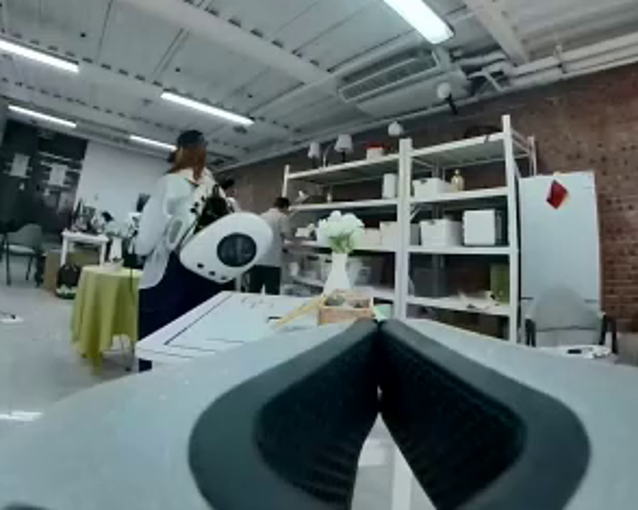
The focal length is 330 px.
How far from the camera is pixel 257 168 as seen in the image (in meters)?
6.49

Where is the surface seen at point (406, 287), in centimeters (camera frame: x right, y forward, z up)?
(74.0, 280.4, -29.7)

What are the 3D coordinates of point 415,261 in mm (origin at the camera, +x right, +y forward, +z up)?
(976, 3312, -91)

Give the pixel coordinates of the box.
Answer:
(335, 307)

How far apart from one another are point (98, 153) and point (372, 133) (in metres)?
4.73

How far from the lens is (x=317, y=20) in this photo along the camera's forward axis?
243.9 cm

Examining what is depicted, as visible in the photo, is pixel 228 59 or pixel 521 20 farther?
pixel 228 59

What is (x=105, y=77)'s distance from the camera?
374.6 centimetres

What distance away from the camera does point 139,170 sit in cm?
571.7

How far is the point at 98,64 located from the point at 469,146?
469.0cm

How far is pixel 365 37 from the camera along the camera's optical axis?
8.574 ft

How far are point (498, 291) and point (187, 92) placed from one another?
465.1cm

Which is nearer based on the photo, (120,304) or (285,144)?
(120,304)

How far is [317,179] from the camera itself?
425.3 cm

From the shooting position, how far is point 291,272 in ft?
13.53

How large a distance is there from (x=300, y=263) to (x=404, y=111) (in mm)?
2227

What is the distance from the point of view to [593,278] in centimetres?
170.2

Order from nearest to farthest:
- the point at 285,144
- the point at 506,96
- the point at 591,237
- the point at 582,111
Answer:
the point at 591,237, the point at 582,111, the point at 506,96, the point at 285,144
